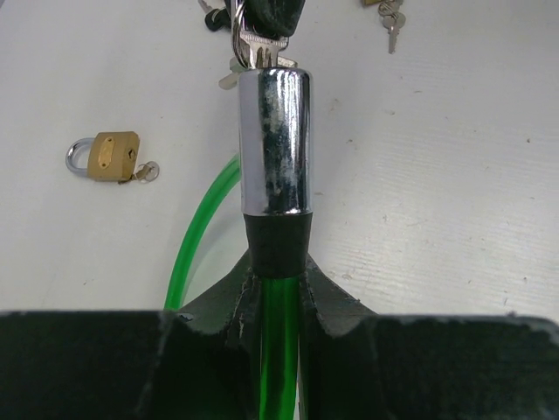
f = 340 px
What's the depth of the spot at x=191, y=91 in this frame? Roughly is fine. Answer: 0.34 m
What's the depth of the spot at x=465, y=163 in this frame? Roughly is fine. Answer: 0.27 m
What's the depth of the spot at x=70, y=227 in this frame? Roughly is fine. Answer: 0.33 m
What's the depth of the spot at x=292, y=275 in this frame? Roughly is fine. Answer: 0.10 m
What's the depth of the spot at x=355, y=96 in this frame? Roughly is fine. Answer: 0.30 m
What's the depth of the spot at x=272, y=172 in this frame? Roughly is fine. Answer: 0.09 m
